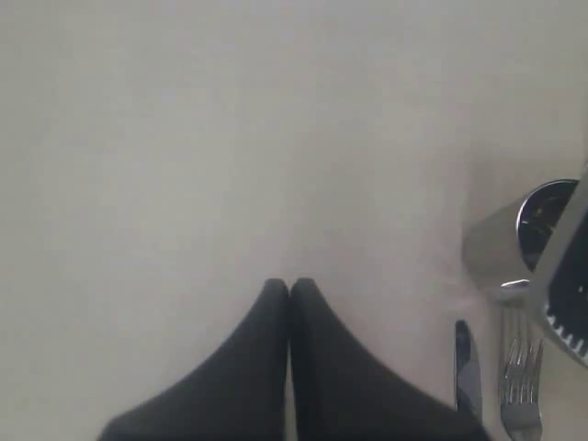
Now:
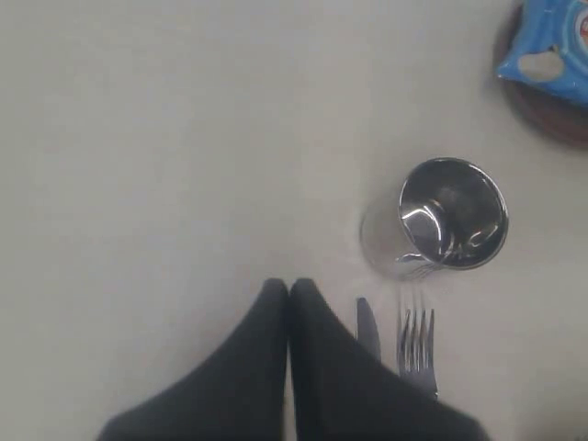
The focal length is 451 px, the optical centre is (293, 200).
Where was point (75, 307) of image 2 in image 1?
[184, 301]
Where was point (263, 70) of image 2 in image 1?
[368, 83]
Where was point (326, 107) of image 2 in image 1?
[431, 121]
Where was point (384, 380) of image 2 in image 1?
on the gripper
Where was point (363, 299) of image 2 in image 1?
[463, 322]
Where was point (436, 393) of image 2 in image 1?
[540, 430]
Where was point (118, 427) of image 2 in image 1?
on the gripper
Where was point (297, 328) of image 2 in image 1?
on the gripper
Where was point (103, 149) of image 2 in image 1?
[215, 155]
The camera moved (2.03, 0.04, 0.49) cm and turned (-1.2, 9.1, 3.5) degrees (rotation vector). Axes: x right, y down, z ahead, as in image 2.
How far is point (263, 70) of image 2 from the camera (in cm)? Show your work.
Match in image 1: (368, 83)
Lens distortion: small
Without the rotation = (368, 83) rotated by (1.2, -9.1, -3.5) degrees = (288, 72)
Parallax in x = 288 − 263 = 25 px
Pixels from centre = 288 − 293 = -5 px
Depth = (focal length × move right − pixels from centre × move ahead) ÷ parallax = (451 × 2.03 − (-5) × 0.49) ÷ 25 = (915.53 − (-2.45)) ÷ 25 = 917.98 ÷ 25 = 36.7 cm
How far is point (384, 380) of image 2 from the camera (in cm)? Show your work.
Match in image 1: it moves with the camera, so can't triangulate
Depth by eye ≈ 6.8 cm
